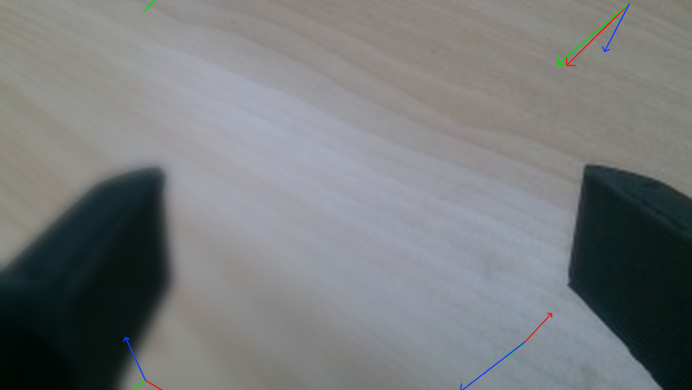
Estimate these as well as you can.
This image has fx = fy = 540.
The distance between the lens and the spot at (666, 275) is 79 mm.
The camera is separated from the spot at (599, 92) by 204 mm.
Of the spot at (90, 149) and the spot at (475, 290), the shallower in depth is the spot at (475, 290).
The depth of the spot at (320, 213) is 179 mm.
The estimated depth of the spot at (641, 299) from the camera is 85 mm.
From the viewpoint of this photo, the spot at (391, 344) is 157 mm away.
